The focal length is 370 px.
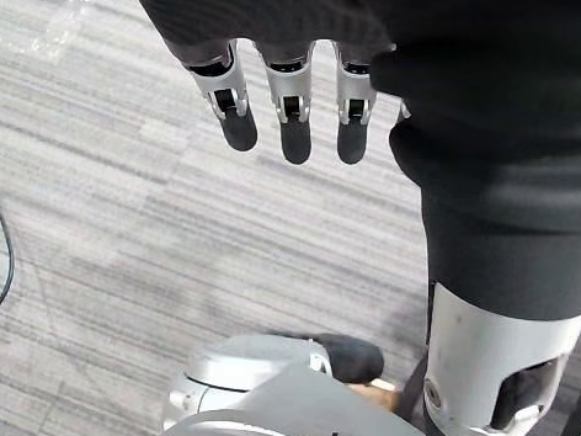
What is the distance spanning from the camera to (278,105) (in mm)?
191

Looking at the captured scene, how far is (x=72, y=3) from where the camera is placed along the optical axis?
71.8 centimetres

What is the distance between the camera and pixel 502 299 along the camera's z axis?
0.060 metres

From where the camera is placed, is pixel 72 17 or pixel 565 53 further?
pixel 72 17

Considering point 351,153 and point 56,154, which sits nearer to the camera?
point 351,153

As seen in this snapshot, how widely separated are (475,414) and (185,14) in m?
0.113

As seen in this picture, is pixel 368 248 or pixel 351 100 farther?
pixel 368 248

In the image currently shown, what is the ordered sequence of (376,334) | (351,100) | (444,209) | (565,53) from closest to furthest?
(565,53)
(444,209)
(351,100)
(376,334)

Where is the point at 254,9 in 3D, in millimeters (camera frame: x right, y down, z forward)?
(-7, -45, 87)

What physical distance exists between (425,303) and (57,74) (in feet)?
2.258

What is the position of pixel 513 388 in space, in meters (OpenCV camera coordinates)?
(0.044, 0.034, 0.067)

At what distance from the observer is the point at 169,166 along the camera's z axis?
61.4 cm

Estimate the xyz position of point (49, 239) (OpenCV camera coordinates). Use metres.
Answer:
(-0.351, 0.034, 0.591)

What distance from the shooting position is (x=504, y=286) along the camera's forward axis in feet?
0.193

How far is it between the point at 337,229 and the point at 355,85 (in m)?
0.417

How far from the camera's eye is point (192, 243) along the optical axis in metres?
0.574

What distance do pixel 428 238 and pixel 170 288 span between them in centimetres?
53.4

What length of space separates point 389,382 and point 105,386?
0.389 m

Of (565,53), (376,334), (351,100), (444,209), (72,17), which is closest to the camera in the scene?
(565,53)

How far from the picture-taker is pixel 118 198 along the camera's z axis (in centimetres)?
60.2

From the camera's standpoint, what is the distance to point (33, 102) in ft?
2.143

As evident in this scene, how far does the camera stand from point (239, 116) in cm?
17.9

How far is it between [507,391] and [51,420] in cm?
62.3
